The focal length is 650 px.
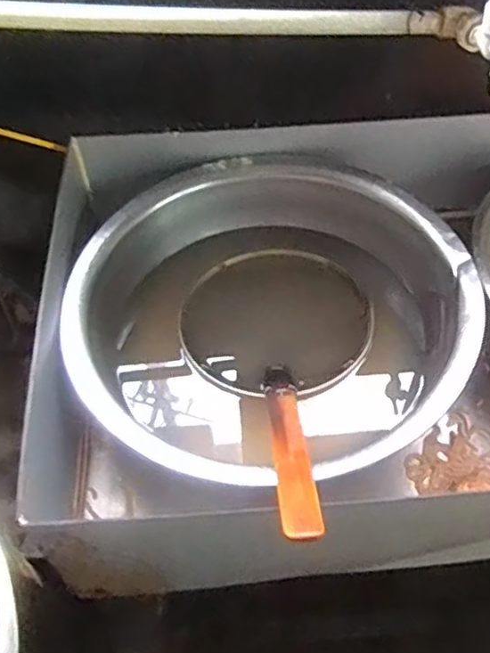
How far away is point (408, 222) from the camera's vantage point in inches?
37.56

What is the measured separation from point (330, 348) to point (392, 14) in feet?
1.517

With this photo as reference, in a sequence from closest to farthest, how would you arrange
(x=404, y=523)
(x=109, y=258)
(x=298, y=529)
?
(x=298, y=529) → (x=404, y=523) → (x=109, y=258)

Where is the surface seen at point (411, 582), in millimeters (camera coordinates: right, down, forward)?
(358, 550, 1372)

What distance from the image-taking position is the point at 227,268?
1.054 meters

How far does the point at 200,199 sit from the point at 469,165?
0.431m

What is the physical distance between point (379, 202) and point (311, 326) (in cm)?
21.6

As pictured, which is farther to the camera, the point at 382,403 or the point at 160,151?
the point at 382,403

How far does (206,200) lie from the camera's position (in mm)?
1030

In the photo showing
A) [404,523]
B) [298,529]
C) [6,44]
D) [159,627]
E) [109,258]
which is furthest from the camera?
[159,627]

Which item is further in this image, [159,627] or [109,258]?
[159,627]

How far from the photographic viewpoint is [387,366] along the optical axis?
1.411m

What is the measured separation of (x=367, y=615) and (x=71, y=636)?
60.9cm

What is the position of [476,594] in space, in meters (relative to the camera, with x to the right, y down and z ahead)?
(0.494, 0.573, 1.356)

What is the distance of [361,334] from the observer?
993mm

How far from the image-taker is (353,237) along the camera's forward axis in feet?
3.388

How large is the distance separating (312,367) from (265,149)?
354 mm

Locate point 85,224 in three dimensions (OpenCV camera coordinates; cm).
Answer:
(-23.9, -15.4, 98.3)

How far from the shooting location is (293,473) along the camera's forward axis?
684mm

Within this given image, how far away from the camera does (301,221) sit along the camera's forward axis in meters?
1.072

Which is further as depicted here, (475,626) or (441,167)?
(475,626)

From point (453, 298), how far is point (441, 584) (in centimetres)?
77.5

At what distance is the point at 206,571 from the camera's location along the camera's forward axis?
0.783 meters
